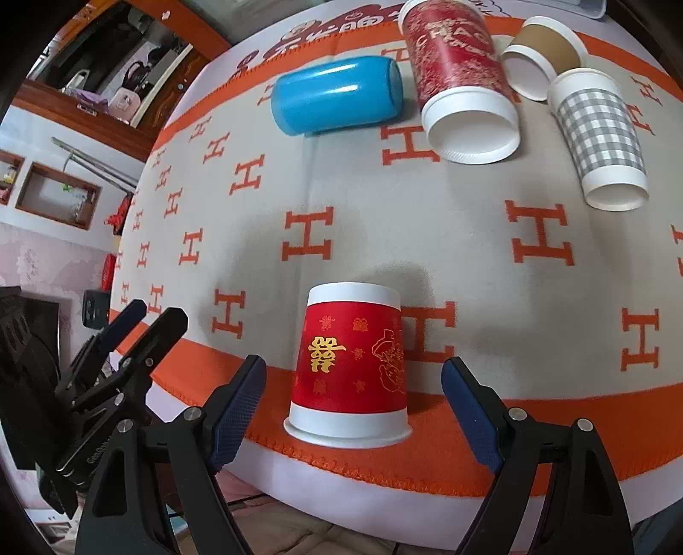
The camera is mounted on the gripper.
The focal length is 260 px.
[request] How wide do my fingers need to spread to hold the small red paper cup near column 348, row 367? A rough figure will do.
[reply] 55 millimetres
[request] i need the depth for the small red paper cup near column 348, row 367
A rough figure will do.
[reply] 116 millimetres
